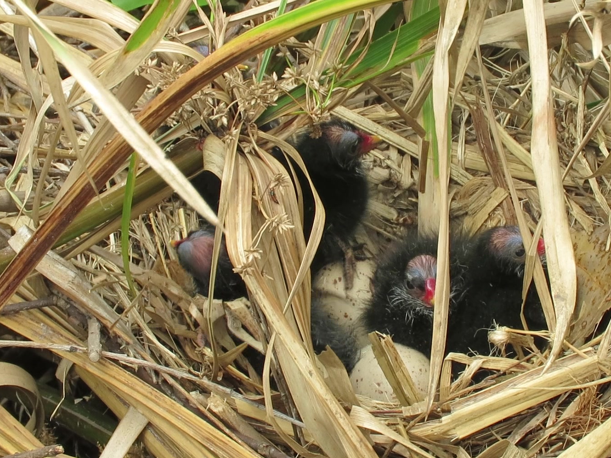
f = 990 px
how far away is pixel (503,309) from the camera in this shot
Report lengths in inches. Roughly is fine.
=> 21
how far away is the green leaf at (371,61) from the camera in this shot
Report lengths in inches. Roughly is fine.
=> 17
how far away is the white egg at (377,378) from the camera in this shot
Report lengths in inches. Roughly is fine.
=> 19
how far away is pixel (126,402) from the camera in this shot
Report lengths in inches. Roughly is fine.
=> 17
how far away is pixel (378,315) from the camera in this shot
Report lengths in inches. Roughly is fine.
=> 22
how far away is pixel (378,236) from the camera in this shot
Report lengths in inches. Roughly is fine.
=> 24
